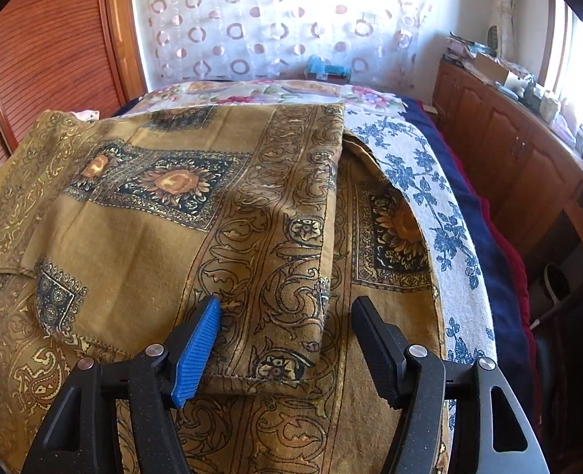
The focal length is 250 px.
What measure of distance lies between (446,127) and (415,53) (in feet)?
2.00

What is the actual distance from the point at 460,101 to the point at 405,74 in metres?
0.50

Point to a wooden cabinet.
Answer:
(538,161)

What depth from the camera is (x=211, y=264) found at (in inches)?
4.90

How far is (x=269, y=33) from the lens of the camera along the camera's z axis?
1391 mm

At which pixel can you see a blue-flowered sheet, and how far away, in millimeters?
(435, 193), 181 millimeters

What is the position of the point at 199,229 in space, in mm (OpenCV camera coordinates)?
(-53, -4, 138)

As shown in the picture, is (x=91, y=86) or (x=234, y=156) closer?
(x=234, y=156)

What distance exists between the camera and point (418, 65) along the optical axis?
1400mm

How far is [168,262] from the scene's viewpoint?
123 millimetres

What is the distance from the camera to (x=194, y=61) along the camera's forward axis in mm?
1558

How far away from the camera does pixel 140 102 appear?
1005mm

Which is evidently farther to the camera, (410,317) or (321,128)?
(321,128)

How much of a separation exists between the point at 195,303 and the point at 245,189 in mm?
78

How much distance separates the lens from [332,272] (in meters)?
0.13

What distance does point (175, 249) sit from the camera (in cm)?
12.8

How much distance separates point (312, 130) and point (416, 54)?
192.6 centimetres

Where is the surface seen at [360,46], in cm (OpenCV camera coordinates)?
(50.6, -136.6, 139.0)

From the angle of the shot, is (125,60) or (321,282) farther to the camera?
(125,60)
